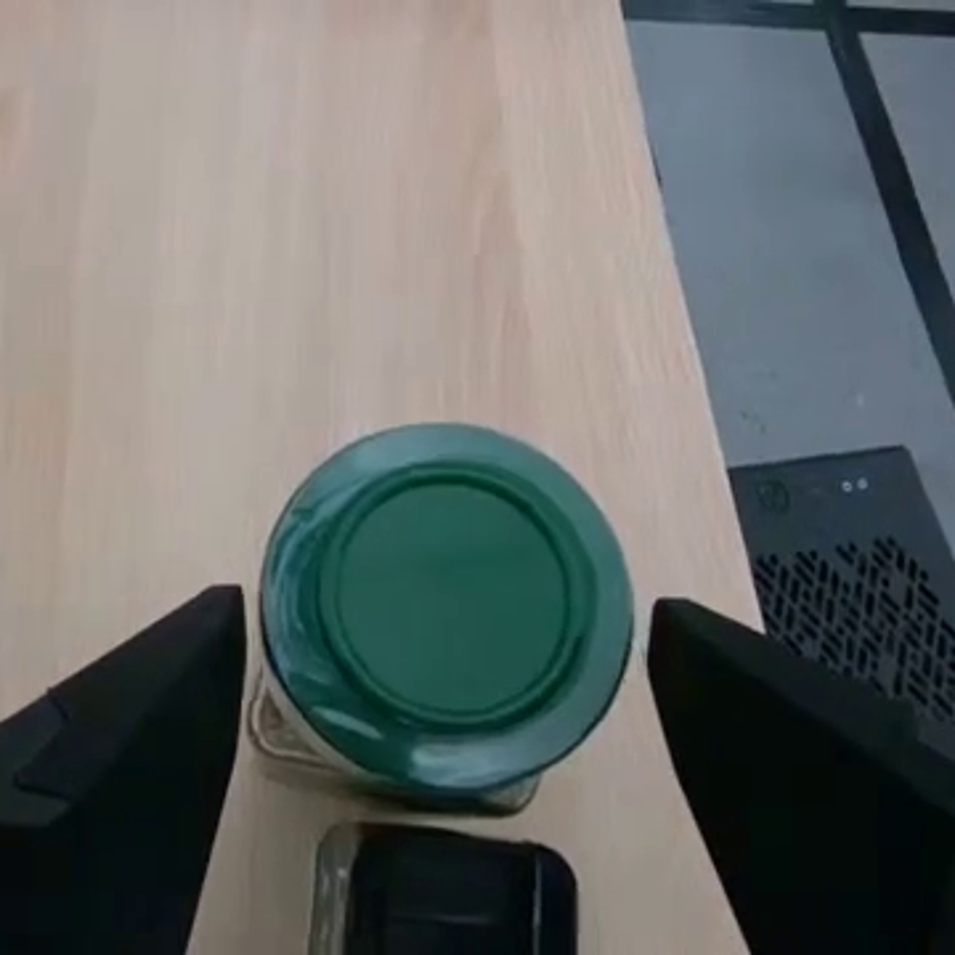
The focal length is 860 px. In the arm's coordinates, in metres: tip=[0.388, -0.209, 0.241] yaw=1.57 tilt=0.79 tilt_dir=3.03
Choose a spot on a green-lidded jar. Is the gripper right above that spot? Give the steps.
Green-lidded jar: at (449, 598)
Spot straight below the gripper: (455, 630)
Offset right in the image ≈ -0.002 m
Offset up in the image ≈ 0.002 m
Image right, in the arm's axes = (cos(yaw), sin(yaw)) = (cos(1.57), sin(1.57)) = (0.001, 1.000)
Image up, in the arm's axes = (-sin(yaw), cos(yaw)) = (-1.000, 0.001)
Move = offset right × image right + offset up × image up = -0.002 × (0.001, 1.000) + 0.002 × (-1.000, 0.001) = (-0.002, -0.002) m
Goal = tip + move = (0.388, -0.209) + (-0.002, -0.002) = (0.386, -0.211) m
Distance to move = √((-0.002)² + (-0.002)²) = 0.003 m
Lined up (within 0.02 m)? 0.003 < 0.02, so yes
